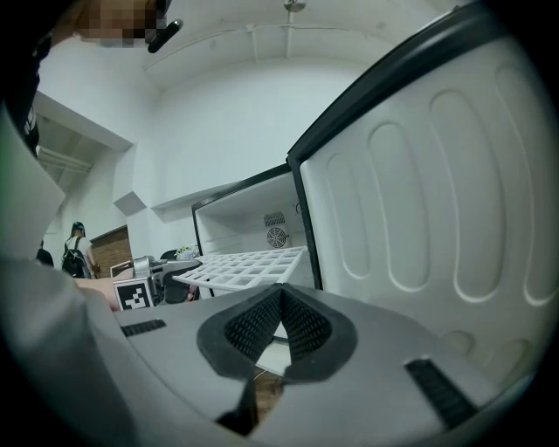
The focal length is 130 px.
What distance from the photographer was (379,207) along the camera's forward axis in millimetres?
101

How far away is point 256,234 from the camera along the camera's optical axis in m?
0.55

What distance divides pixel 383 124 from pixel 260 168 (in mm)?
909

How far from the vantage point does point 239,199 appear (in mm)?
354

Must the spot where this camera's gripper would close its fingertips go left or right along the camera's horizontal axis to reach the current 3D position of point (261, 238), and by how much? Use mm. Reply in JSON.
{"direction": "left", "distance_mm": 70}

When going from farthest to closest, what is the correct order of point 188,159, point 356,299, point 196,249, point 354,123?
point 188,159, point 196,249, point 356,299, point 354,123

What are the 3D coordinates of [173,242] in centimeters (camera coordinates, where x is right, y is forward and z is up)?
(-96.5, 99.2, -19.4)

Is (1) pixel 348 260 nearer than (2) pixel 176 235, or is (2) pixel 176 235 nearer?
(1) pixel 348 260

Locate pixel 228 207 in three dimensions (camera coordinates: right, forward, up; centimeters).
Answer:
(-16.6, 40.5, 4.4)

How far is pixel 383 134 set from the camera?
0.08m

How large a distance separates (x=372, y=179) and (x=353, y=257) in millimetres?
89

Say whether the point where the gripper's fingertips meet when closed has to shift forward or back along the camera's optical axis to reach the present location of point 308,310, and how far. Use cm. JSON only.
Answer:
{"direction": "back", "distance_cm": 3.5}

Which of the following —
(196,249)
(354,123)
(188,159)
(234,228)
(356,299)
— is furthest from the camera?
(188,159)

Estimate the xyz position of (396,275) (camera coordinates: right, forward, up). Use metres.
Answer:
(0.105, 0.091, -0.049)

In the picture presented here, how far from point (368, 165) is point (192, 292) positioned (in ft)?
1.07

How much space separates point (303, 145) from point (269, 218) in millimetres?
380

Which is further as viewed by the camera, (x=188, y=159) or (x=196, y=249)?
(x=188, y=159)

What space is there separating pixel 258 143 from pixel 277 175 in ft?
2.68

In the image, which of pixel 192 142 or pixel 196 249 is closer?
pixel 196 249

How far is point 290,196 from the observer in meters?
0.41

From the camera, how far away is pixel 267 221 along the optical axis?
52.1 centimetres

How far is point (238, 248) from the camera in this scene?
1.782 ft

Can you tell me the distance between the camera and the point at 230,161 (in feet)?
2.95

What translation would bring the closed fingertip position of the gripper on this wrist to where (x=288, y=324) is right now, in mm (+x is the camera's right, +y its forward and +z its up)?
(14, -17, -30)

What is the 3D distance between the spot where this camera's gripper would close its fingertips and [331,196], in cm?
11.7

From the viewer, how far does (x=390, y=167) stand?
0.08m
